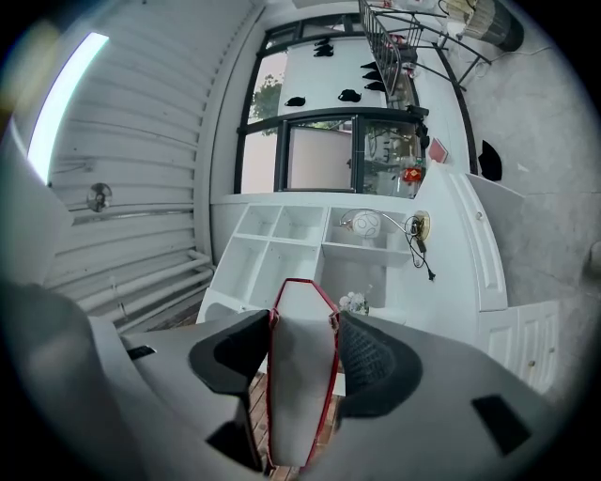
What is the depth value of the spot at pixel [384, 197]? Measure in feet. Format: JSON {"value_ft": 3.2}
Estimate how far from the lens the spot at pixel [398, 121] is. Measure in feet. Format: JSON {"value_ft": 3.6}
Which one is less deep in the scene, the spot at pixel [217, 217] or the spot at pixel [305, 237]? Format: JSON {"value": "spot at pixel [305, 237]"}
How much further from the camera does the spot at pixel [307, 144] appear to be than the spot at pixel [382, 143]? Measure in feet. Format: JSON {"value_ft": 1.0}
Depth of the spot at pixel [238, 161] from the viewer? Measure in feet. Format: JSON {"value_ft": 5.9}
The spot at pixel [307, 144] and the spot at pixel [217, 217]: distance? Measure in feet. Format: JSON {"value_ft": 4.8}
